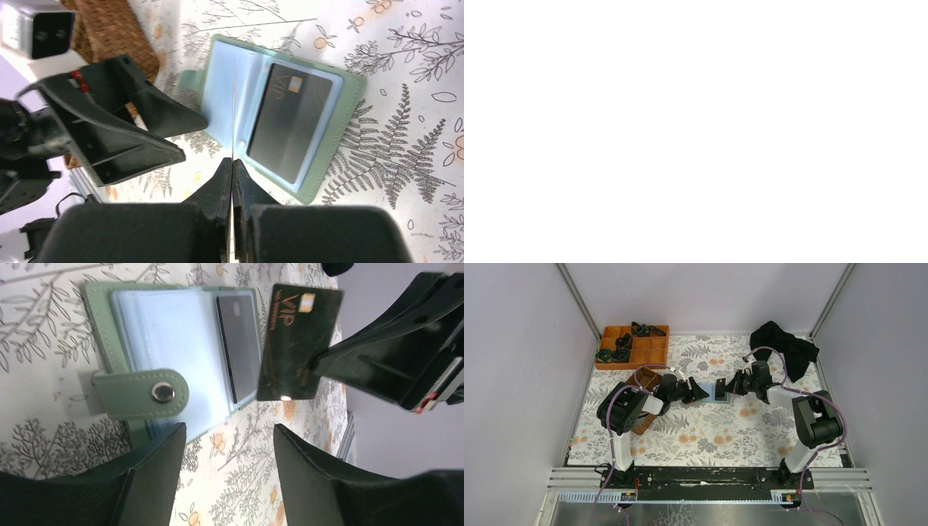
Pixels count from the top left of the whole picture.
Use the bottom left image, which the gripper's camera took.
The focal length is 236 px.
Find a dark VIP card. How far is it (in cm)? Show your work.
Position in the image: (298, 342)
Edge pixels: (291, 399), (308, 287)
Span in pixels = √((308 − 291)² + (399 − 287)²) = 113 px
Physical span ≈ 8.3 cm
Distance = focal length × physical span / span in pixels = 236 × 8.3 / 113 = 17.3 cm
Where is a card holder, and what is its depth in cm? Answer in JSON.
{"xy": [109, 334], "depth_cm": 12.0}
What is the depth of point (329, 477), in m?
0.07
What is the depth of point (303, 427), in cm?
36.3
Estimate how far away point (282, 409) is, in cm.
29.8
